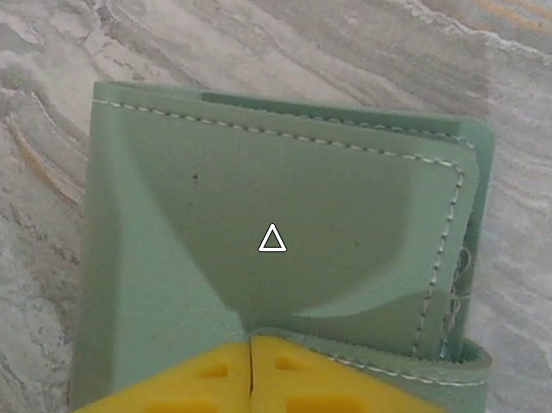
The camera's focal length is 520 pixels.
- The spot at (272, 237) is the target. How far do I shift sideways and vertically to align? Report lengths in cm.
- right: 0.4 centimetres, up: 2.2 centimetres
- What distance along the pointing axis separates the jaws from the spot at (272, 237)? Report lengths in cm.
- around 1.0 centimetres
